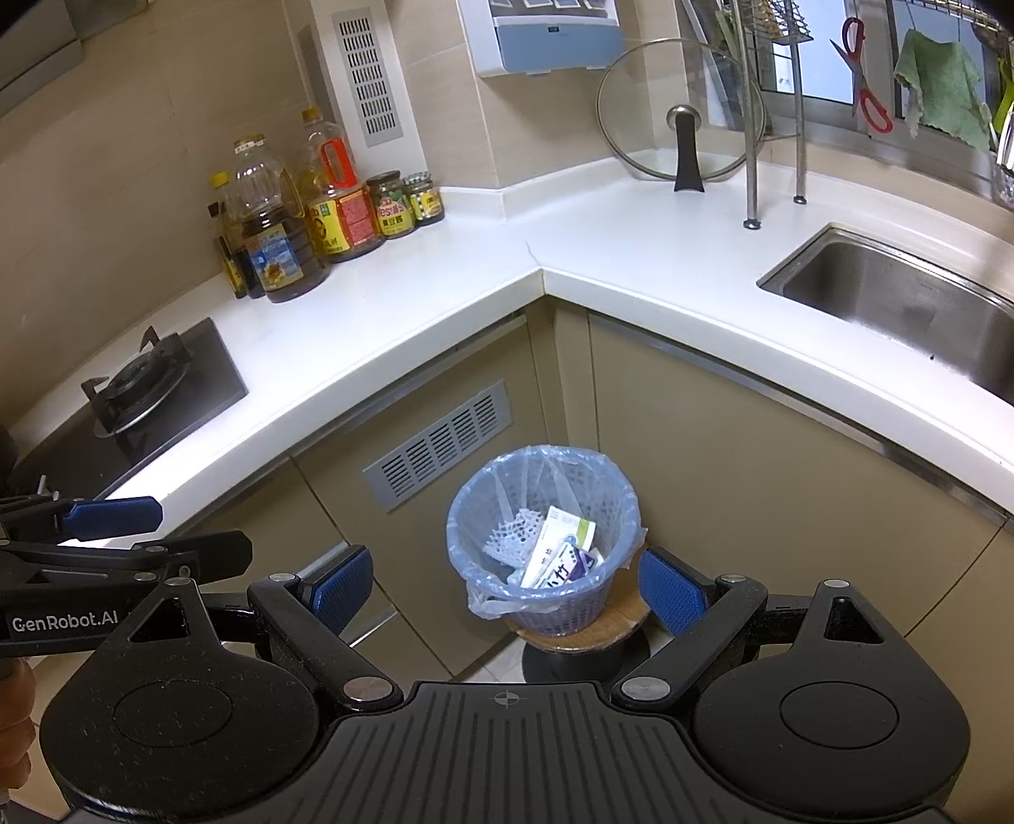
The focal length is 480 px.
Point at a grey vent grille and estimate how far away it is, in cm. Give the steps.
Pixel: (459, 433)
Endpoints: (374, 492), (508, 401)
Span in pixels = sqrt((508 - 374)^2 + (492 - 401)^2) = 162 px
Real span: about 22.6 cm
Depth = focal length * real span / span in pixels = 480 * 22.6 / 162 = 67.0 cm
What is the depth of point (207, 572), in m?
0.14
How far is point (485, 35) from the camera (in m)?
0.52
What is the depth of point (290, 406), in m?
0.45
